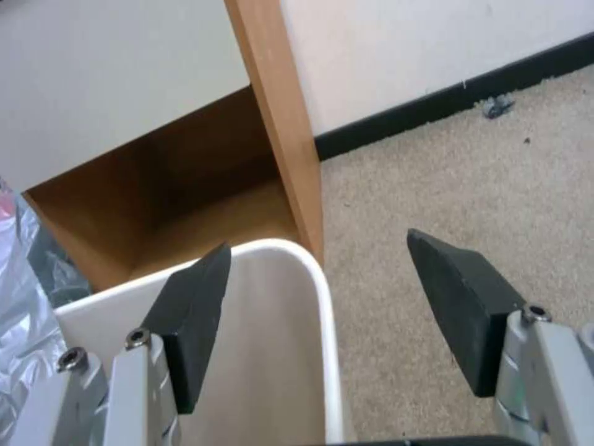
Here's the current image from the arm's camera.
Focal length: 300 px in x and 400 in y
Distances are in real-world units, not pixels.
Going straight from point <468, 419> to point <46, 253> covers 28.3 inches.
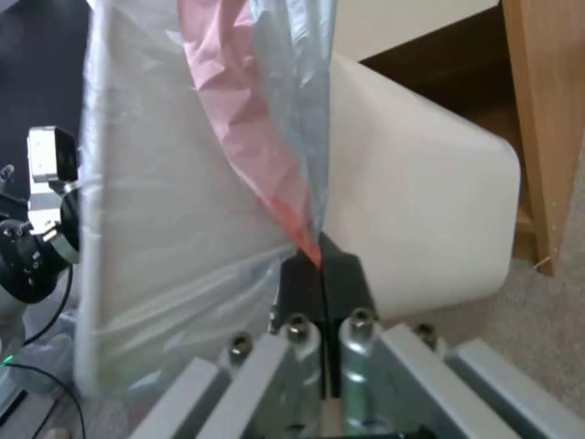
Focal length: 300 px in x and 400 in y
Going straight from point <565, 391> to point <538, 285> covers 4.0 inches.
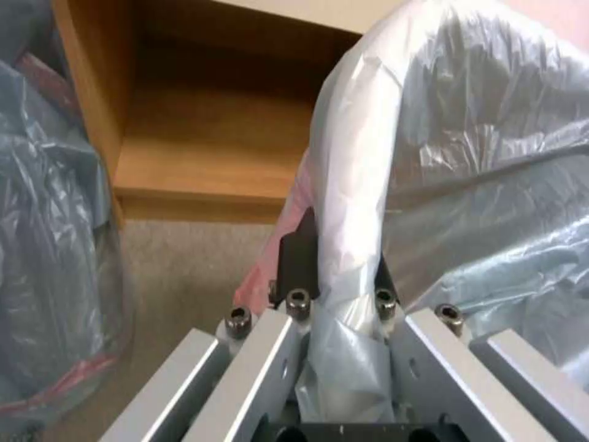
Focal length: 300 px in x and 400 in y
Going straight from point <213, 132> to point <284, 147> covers 4.6 inches.
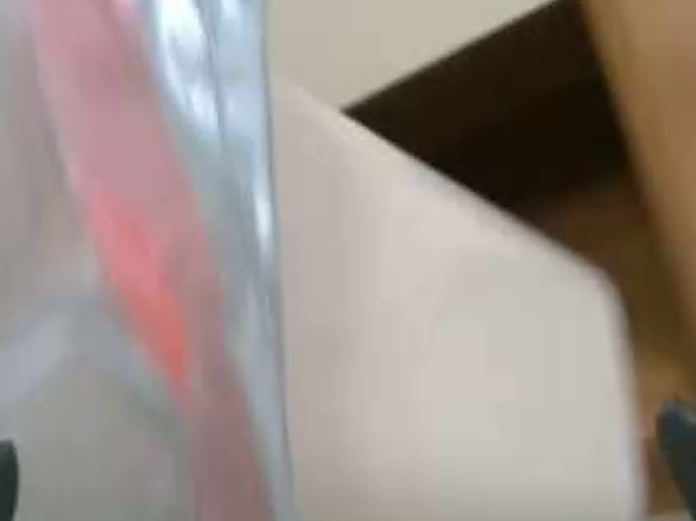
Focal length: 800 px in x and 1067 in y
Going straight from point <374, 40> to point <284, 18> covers 1.7 inches.
